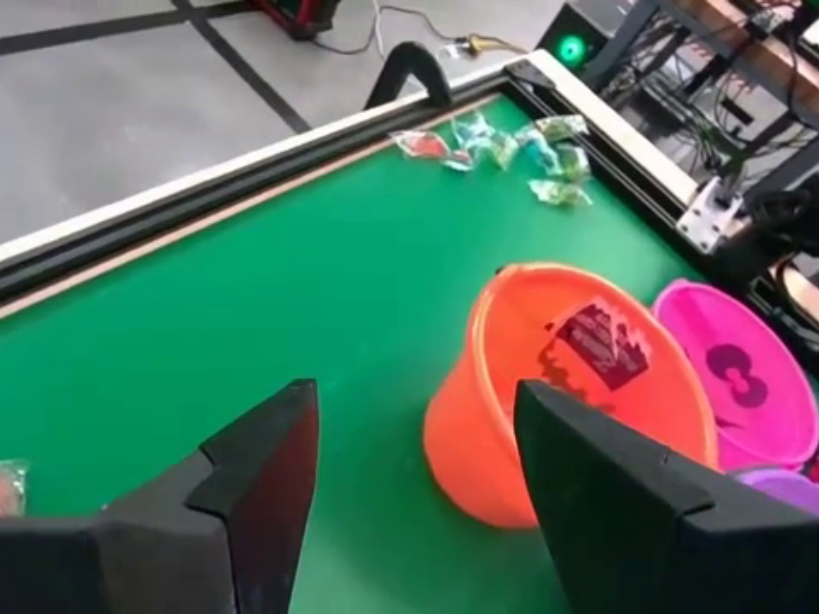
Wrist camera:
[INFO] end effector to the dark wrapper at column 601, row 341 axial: 263 mm
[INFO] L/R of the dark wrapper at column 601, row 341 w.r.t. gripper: right
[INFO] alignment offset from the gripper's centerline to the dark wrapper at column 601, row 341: right 150 mm, then down 98 mm
